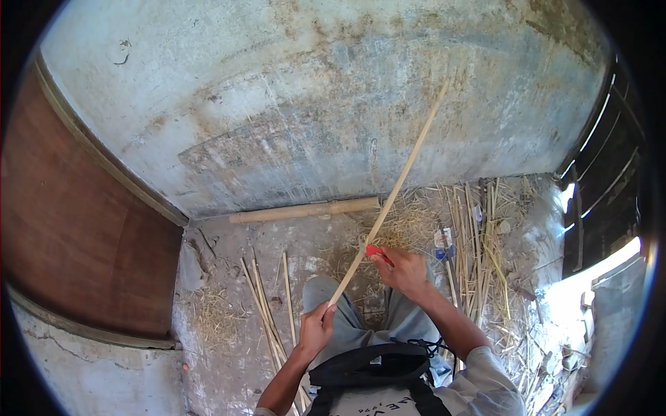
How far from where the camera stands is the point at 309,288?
0.58 metres

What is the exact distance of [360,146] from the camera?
0.82 meters

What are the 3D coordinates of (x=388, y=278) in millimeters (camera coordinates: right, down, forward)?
(131, 146, 420)

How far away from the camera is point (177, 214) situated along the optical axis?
3.717ft

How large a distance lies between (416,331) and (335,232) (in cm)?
64.8

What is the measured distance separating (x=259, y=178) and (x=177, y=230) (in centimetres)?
79.3

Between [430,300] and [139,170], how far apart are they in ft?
4.36

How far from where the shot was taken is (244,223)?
116.6 centimetres

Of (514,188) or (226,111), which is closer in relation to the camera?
(226,111)

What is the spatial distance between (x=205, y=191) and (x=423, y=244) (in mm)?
1128

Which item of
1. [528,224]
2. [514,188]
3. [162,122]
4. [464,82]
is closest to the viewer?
[464,82]

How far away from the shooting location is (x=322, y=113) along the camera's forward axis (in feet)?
2.24

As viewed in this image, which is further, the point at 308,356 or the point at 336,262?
the point at 336,262

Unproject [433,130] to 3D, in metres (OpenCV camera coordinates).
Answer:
(0.425, -0.308, 0.729)

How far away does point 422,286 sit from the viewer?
1.307 ft

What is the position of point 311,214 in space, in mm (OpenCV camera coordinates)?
(-73, 30, 1087)

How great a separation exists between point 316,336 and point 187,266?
1035mm

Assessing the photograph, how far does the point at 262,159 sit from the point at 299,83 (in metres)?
0.38

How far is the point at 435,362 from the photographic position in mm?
422

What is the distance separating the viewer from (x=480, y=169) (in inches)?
36.06

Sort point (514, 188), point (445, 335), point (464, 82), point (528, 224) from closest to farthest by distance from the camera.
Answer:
point (445, 335) → point (464, 82) → point (528, 224) → point (514, 188)

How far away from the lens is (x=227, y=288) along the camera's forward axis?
3.325ft

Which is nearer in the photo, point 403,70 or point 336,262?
point 403,70
